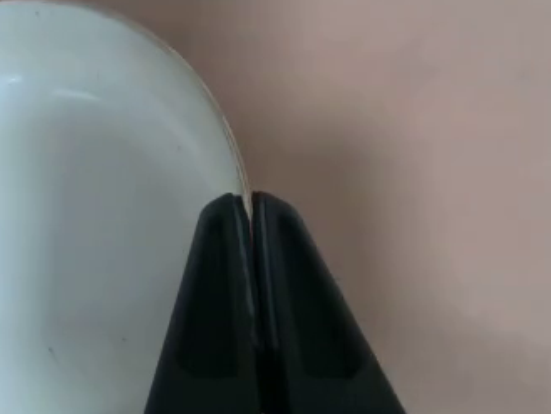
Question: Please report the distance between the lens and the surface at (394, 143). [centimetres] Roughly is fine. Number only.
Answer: 20

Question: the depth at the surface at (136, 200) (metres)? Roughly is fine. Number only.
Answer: 0.17

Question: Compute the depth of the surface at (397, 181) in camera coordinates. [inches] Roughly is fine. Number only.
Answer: 8

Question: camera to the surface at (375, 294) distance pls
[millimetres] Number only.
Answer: 182

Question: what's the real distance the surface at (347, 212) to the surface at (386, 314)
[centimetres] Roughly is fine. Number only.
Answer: 4

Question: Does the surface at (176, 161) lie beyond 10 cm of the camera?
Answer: yes

